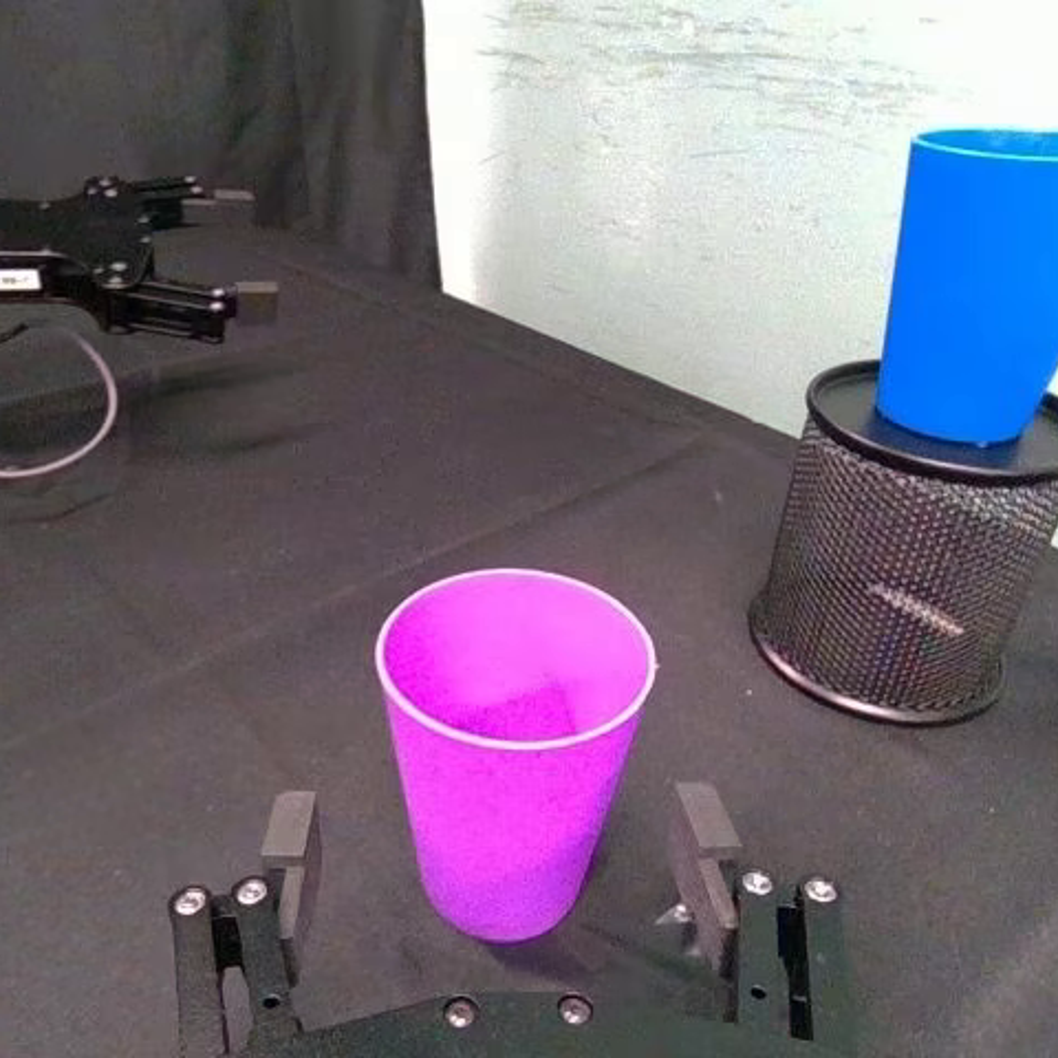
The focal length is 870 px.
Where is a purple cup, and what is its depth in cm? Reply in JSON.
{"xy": [514, 671], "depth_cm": 23.9}
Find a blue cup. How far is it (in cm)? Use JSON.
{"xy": [1019, 219], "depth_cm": 22.3}
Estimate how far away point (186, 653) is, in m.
0.33
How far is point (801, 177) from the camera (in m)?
0.73
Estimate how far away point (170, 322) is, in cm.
37.9
